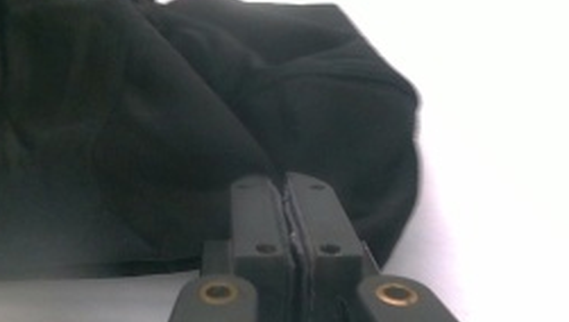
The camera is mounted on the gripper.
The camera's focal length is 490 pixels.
Q: More than 0.3m between the camera and pixel (x=150, y=239)? Yes or no?
A: no
Q: More than 0.091m between the camera and pixel (x=527, y=141)? Yes or no?
A: yes
Q: More than 0.07m between the camera and pixel (x=62, y=96)? Yes or no?
A: yes
